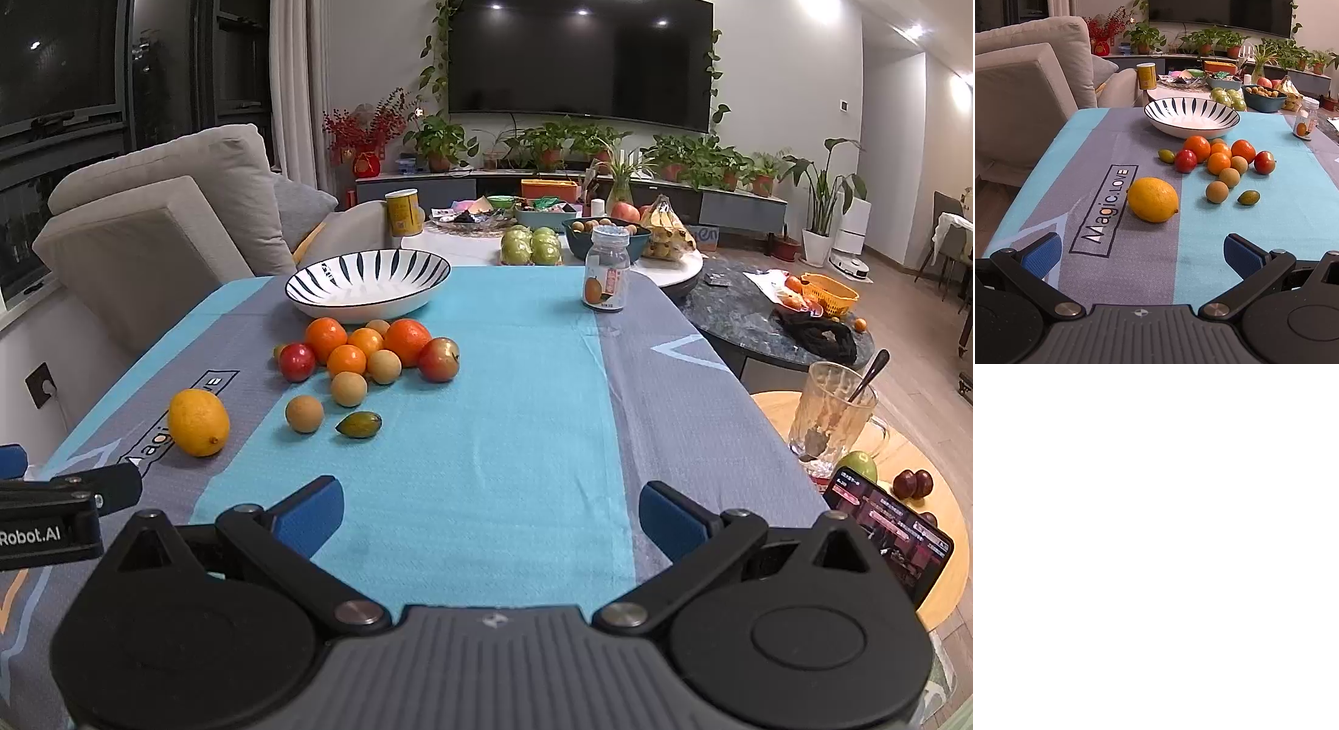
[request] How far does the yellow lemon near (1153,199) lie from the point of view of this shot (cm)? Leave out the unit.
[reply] 24.7
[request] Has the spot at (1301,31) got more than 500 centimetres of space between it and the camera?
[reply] no
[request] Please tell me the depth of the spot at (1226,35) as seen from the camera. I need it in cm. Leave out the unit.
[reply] 222.5
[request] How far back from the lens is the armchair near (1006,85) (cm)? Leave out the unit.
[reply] 52.2
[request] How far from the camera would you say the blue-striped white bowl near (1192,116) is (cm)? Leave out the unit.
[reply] 51.0
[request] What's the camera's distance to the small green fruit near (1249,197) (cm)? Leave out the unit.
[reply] 28.6
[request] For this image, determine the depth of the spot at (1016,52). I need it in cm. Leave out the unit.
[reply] 48.1
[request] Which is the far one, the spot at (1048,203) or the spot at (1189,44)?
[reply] spot at (1189,44)
